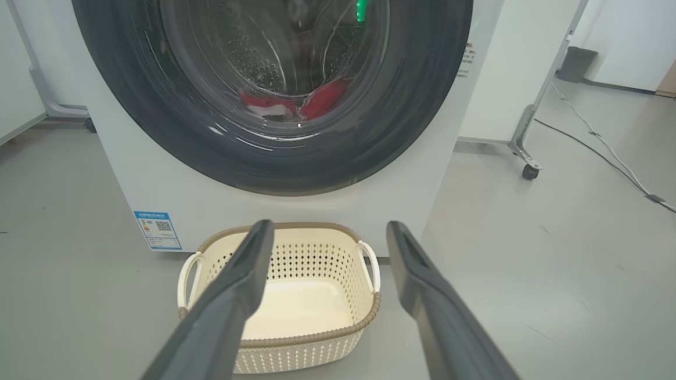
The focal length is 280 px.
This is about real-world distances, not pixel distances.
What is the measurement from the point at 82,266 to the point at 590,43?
3.819 meters

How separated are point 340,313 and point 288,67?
0.447m

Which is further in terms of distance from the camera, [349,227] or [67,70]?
[67,70]

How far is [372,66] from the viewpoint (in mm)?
409

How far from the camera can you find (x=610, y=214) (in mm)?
916

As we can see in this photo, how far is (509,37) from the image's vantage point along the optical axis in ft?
3.012

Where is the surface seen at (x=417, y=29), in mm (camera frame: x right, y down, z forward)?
(97, -197, 353)

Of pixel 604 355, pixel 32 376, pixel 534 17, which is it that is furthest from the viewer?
pixel 534 17

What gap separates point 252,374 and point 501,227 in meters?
0.736

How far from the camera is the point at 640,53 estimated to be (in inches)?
97.46

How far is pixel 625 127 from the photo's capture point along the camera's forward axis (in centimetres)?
173.2

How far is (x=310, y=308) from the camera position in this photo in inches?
21.01

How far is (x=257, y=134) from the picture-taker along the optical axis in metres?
0.450

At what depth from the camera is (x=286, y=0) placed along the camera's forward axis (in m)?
0.411

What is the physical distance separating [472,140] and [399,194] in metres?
0.789

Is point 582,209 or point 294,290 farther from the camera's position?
point 582,209

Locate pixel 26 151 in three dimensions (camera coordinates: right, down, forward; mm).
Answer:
(-1036, -131, 885)

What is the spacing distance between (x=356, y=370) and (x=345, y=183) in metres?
0.308

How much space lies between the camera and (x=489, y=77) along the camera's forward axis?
0.994 metres

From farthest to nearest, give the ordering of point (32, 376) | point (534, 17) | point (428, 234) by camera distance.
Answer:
point (534, 17)
point (428, 234)
point (32, 376)

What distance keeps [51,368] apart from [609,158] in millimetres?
1995

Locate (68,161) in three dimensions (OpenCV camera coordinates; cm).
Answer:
(-85.4, -9.2, 86.1)

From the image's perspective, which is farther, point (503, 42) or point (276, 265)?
point (503, 42)
